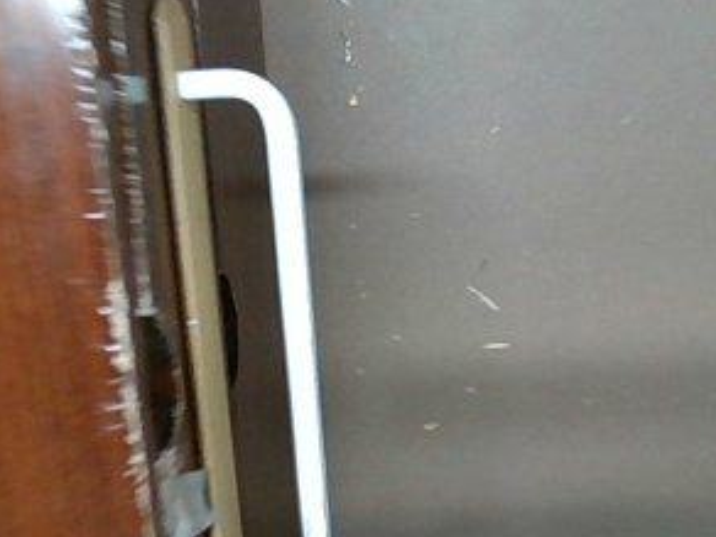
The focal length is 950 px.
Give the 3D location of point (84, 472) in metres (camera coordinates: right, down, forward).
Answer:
(-0.067, 0.050, 0.228)

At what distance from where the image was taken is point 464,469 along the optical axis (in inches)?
17.15

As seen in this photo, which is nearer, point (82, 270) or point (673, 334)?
point (82, 270)

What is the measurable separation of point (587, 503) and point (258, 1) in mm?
267

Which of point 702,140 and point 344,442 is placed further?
point 344,442

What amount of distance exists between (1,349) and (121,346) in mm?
30

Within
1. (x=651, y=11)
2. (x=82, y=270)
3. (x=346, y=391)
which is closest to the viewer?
(x=82, y=270)

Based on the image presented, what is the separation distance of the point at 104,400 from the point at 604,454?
10.75 inches

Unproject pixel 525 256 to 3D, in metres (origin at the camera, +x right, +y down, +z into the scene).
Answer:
(0.074, -0.005, 0.421)

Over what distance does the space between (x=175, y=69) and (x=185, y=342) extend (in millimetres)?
73

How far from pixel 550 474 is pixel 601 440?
0.028 meters

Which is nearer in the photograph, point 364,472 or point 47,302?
point 47,302

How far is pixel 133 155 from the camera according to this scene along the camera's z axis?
8.91 inches

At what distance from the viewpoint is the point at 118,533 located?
0.230 metres

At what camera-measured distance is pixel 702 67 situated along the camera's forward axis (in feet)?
1.330

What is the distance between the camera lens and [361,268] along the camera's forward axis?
0.428 meters

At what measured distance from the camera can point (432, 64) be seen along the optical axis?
0.415 meters

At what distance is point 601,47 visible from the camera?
40.8 cm

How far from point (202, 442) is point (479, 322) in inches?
7.64

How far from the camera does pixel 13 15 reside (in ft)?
0.703

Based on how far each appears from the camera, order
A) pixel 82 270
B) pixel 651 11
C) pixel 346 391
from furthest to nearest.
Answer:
pixel 346 391 → pixel 651 11 → pixel 82 270

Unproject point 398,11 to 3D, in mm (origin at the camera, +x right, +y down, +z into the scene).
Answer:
(17, -108, 413)

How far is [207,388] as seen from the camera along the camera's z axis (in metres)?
0.262
